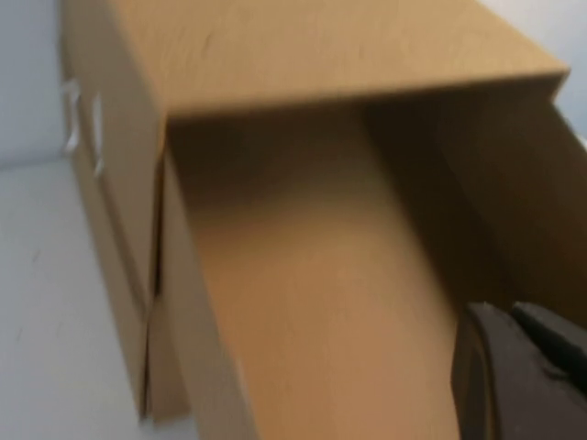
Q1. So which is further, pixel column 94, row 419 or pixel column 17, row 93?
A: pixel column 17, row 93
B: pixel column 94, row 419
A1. A

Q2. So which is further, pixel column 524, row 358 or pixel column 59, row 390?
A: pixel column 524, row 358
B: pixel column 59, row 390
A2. B

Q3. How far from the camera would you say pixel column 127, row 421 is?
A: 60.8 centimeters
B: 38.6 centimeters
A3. B

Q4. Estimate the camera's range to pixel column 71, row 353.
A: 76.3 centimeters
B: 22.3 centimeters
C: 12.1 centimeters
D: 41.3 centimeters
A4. D

